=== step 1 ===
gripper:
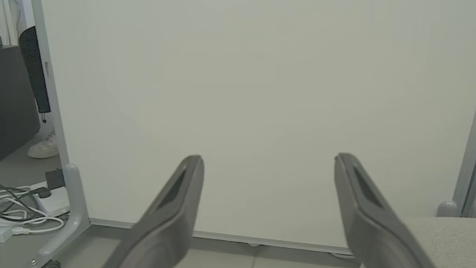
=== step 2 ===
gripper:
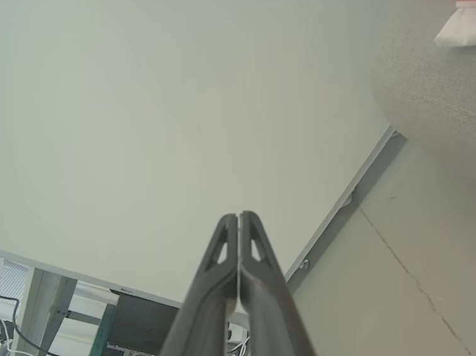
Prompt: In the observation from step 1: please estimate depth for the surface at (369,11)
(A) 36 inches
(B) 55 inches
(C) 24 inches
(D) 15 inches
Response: (C)

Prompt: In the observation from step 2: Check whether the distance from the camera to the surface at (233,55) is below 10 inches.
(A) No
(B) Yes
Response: (A)

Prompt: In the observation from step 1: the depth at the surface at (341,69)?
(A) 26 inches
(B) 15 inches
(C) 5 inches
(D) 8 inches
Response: (A)

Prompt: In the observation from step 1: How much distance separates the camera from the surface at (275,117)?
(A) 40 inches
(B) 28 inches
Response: (B)

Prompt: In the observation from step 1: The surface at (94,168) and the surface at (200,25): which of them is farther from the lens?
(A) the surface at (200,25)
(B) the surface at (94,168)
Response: (B)

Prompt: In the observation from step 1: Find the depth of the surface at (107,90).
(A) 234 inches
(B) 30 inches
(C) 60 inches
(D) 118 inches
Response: (B)

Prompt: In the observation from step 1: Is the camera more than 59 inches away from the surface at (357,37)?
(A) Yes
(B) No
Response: (B)

